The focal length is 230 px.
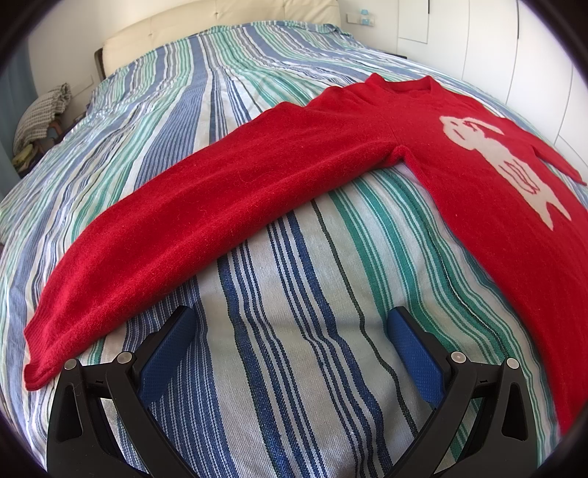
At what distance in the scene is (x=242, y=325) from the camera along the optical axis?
0.284 feet

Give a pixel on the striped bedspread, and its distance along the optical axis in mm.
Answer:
(294, 331), 84 mm

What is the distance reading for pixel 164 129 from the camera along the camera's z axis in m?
0.222

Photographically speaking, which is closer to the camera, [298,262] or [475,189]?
[298,262]

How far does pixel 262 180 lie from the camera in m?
0.125

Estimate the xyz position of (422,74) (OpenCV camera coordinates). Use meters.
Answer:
(0.383, -0.498, 0.432)

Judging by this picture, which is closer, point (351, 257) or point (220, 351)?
point (220, 351)

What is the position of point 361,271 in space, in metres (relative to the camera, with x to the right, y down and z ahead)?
(0.032, 0.012, 0.099)

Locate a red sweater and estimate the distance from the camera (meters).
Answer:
[459,154], 0.147 meters

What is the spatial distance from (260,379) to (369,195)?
0.364 feet

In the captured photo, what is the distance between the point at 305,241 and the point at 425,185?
90 mm

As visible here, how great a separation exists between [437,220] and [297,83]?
0.304 meters

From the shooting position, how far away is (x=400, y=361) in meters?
0.074

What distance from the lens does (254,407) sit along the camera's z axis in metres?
0.065

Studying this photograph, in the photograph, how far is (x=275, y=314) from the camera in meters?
0.089

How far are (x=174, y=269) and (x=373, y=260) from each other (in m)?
0.091

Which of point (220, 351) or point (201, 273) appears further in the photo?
point (201, 273)

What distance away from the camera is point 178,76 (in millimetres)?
649

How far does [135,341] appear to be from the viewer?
0.263 feet
